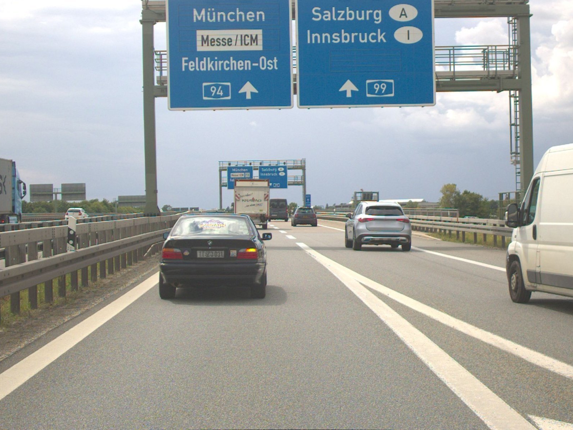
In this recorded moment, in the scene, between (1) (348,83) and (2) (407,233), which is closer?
(2) (407,233)

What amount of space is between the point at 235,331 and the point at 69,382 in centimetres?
426

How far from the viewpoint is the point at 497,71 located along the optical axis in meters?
47.3

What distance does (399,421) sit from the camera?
8.57 metres

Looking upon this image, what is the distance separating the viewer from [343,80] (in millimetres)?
46735

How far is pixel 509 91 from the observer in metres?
47.8

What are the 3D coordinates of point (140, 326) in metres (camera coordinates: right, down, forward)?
(-1.77, 1.35, 14.96)

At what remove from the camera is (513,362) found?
11805mm

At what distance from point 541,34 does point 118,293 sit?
30.2 metres

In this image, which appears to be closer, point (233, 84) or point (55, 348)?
point (55, 348)

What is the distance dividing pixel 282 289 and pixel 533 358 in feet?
31.4

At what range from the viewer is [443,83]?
46.9m

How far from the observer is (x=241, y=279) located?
695 inches

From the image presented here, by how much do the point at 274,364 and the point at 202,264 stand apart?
20.8 ft

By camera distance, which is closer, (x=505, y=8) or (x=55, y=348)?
(x=55, y=348)

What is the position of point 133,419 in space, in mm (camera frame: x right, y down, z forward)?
(-1073, 1422, 8583)

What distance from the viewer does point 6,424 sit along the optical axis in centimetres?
842

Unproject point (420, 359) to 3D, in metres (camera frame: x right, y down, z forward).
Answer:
(1.30, 1.39, 11.89)

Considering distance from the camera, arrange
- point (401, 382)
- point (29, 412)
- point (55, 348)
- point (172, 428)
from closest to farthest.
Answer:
point (172, 428) → point (29, 412) → point (401, 382) → point (55, 348)

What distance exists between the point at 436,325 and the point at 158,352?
170 inches

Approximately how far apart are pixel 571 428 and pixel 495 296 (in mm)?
11896

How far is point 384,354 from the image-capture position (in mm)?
12398

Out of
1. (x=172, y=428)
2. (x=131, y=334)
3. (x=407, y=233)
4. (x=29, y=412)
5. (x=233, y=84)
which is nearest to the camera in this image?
(x=172, y=428)
